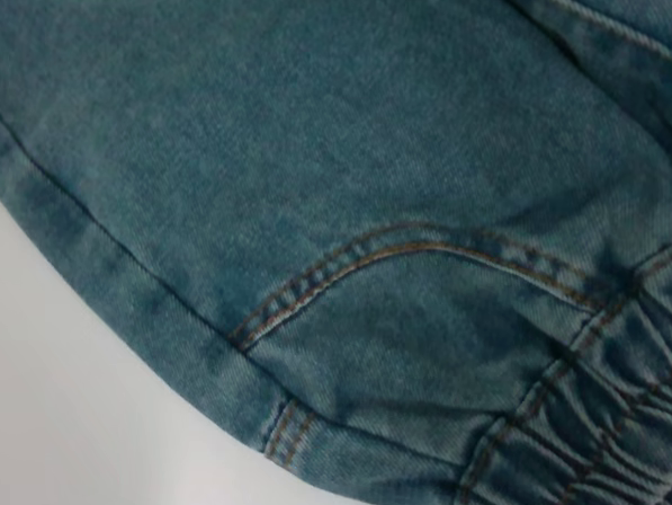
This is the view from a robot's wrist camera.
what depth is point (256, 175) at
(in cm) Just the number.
23.8
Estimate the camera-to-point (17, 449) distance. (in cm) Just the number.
23.7
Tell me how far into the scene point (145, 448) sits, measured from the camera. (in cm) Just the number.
23.0
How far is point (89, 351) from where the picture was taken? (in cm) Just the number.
24.2
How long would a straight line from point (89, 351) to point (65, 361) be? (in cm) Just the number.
0.9
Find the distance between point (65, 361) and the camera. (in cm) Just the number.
24.2
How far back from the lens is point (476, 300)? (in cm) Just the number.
21.4
